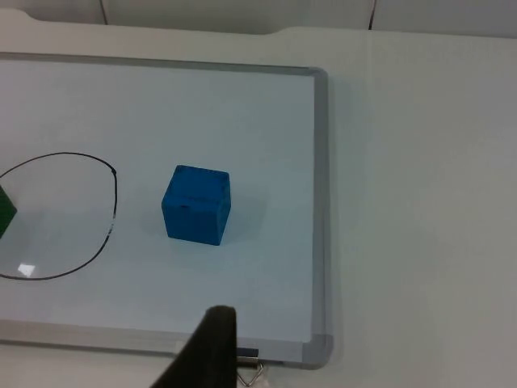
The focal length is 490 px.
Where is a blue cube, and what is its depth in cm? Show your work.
Location: (197, 204)
Opposite edges: (189, 241), (202, 168)
Apparent span = √((202 - 189)² + (241 - 168)²) = 74 px
Physical span ≈ 7.0 cm
Distance from the camera = focal length × physical span / apparent span = 490 × 7.0 / 74 = 46.4 cm
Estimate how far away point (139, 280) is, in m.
0.437
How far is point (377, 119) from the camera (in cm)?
58.3
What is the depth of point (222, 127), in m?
0.567
